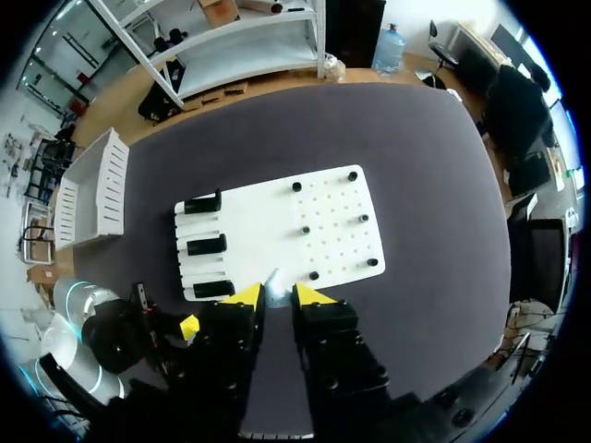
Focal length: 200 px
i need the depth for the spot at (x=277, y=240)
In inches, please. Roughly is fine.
I'd say 10 inches.
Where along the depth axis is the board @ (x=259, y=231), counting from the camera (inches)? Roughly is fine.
10 inches, roughly.
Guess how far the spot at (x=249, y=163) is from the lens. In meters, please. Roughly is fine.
Roughly 0.29 meters from the viewpoint.
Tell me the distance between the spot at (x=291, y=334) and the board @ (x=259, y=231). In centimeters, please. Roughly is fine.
Roughly 16 centimeters.
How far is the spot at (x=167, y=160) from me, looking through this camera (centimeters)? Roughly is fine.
The spot at (x=167, y=160) sits about 32 centimeters away.
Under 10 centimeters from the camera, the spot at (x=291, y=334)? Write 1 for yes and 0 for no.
0
